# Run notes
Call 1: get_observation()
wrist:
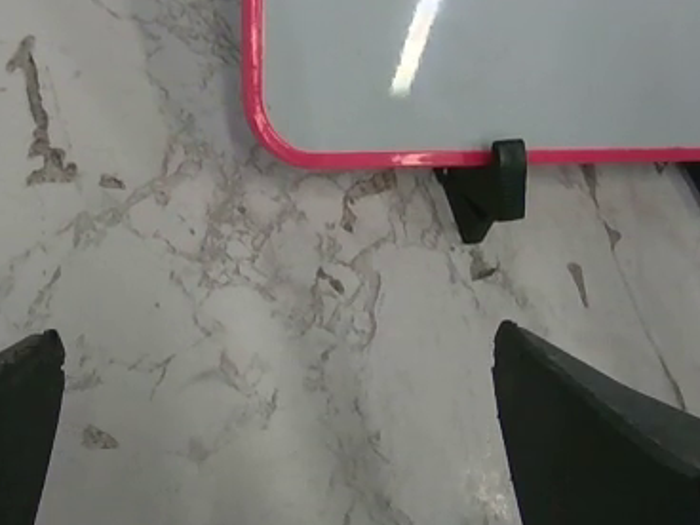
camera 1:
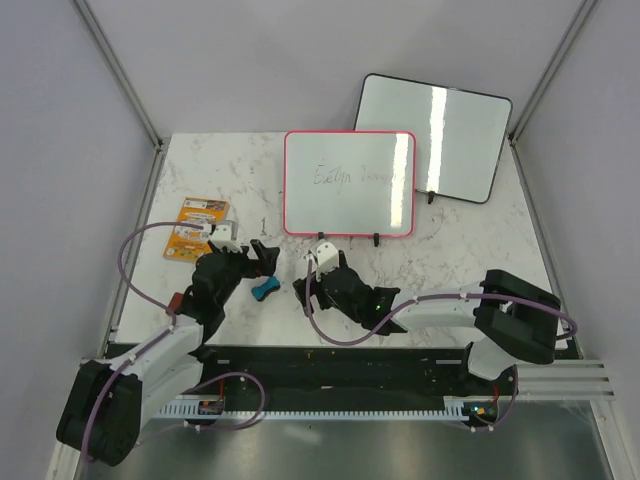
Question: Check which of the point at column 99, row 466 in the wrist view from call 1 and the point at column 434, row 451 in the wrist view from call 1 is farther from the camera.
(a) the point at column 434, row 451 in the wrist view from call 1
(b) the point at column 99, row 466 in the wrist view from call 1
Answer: a

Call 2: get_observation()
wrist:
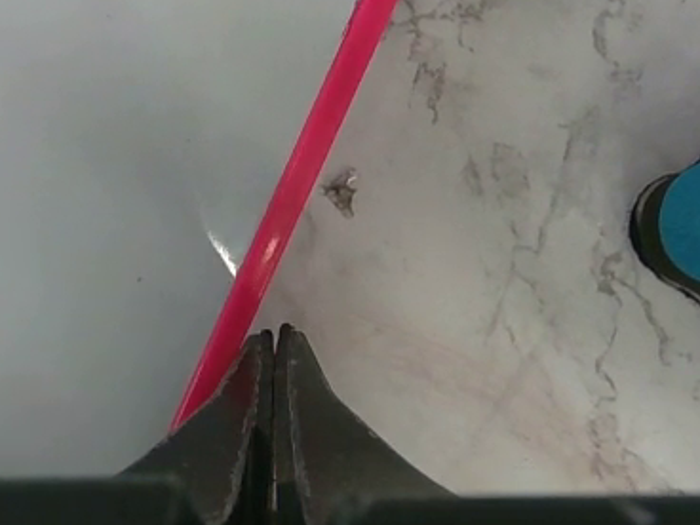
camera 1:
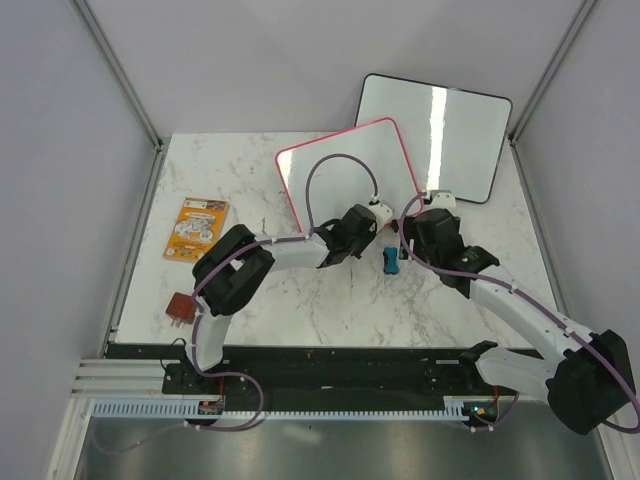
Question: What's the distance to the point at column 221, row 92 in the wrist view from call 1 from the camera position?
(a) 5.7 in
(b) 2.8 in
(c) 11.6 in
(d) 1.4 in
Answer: c

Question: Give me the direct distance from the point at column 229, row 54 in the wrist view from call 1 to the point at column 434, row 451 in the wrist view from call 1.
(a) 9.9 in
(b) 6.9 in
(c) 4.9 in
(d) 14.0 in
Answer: b

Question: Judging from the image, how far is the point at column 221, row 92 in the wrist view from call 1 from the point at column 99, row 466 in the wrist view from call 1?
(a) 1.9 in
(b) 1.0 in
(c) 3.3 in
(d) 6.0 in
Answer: d

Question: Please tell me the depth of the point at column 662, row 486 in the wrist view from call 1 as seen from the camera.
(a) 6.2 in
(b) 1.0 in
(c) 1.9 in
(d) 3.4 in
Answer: d

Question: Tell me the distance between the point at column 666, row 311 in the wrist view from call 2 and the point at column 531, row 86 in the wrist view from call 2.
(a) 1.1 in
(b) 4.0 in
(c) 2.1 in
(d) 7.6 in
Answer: c

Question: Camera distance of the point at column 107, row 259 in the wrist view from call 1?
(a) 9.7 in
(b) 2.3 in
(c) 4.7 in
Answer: a

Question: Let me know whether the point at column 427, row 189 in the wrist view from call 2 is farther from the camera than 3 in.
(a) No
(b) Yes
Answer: b

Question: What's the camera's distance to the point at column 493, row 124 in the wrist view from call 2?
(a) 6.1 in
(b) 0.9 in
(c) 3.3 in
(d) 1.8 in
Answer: a

